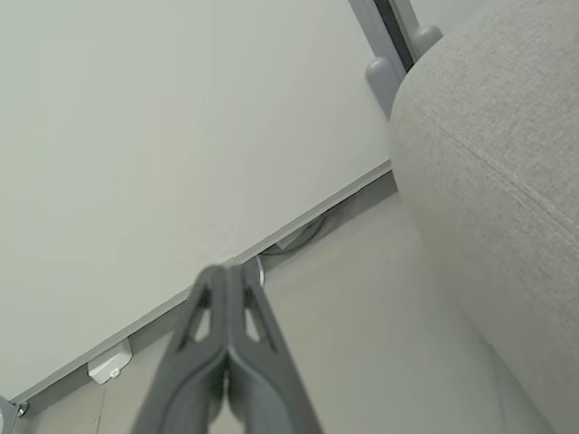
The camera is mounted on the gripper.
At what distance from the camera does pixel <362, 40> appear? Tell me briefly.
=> Somewhere near 71.9cm.
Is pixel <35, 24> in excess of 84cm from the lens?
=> no
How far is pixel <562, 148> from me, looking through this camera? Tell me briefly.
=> The camera is 26.6cm from pixel <562, 148>.
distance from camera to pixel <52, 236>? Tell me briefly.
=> Around 74.9cm.
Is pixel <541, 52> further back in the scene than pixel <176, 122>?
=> no
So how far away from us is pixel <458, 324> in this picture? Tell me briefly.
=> Its depth is about 62.9cm.
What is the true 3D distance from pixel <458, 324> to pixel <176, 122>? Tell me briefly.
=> Just about 48.1cm.
